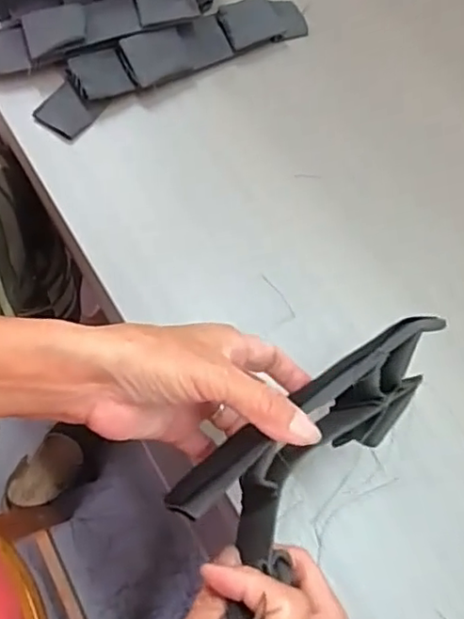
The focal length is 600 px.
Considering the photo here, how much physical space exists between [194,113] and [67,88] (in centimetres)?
11.3

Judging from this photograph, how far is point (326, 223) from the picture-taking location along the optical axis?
480 mm

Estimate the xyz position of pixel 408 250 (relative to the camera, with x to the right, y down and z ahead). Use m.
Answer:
(0.133, -0.047, 0.472)

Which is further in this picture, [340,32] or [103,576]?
[103,576]

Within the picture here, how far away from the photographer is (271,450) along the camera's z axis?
299 millimetres

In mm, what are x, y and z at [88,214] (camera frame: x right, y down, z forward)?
(-117, -78, 472)

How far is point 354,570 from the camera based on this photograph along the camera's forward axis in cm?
39.3

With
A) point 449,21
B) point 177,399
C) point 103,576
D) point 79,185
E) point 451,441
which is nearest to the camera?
point 177,399

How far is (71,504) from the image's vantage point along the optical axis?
1.086m

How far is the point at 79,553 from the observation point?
3.392 ft

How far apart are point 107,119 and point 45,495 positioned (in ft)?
2.495

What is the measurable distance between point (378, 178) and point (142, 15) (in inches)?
9.60

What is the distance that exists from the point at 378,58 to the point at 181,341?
351 mm

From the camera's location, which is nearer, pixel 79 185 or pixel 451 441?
pixel 451 441

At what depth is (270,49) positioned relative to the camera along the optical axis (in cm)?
54.0

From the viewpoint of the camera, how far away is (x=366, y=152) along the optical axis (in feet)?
1.618

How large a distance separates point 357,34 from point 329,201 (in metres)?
0.176

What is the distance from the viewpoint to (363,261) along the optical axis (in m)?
0.471

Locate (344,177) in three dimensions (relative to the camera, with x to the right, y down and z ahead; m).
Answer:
(0.090, -0.109, 0.489)

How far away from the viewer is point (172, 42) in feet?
1.645

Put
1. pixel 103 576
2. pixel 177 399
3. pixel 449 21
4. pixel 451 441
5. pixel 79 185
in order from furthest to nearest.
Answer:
pixel 103 576
pixel 449 21
pixel 79 185
pixel 451 441
pixel 177 399

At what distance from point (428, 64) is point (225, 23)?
0.178m

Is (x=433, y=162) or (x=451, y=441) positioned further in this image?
(x=433, y=162)
